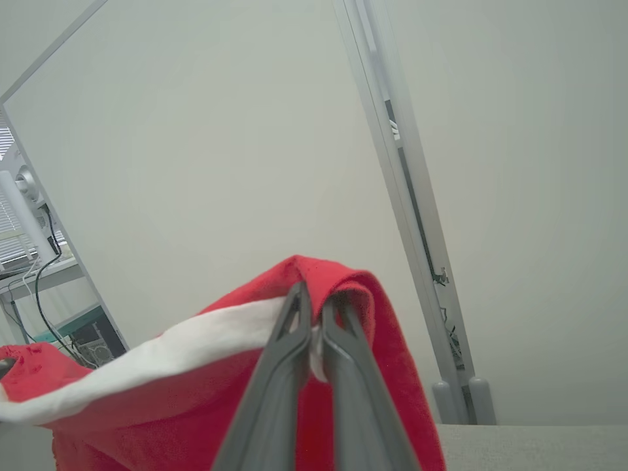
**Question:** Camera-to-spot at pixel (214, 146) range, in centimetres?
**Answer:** 70.4 cm

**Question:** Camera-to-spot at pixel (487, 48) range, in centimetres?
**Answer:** 48.3 cm

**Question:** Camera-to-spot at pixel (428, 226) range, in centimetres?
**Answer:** 60.4 cm

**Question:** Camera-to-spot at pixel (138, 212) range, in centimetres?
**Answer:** 83.4 cm

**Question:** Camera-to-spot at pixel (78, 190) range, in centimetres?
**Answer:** 89.2 cm

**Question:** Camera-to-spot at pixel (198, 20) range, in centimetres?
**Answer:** 63.4 cm

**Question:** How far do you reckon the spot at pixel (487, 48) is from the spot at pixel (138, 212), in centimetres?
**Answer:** 83.4 cm

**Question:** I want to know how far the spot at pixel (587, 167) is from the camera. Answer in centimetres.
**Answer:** 48.0 cm

